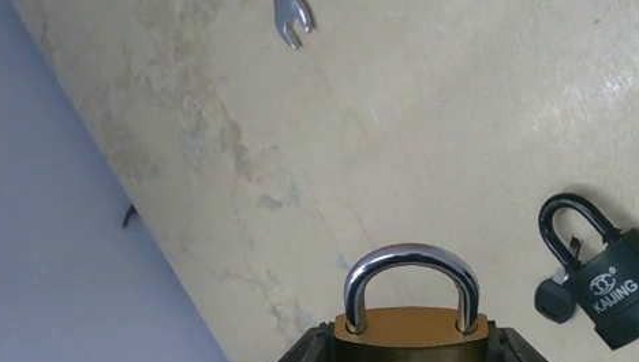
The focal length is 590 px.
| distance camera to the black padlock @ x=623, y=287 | 28.3 cm |
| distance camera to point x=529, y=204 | 34.2 cm |
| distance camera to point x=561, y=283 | 32.0 cm |
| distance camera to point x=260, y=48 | 48.2 cm |
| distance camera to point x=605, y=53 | 27.7 cm |
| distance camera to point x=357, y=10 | 39.2 cm |
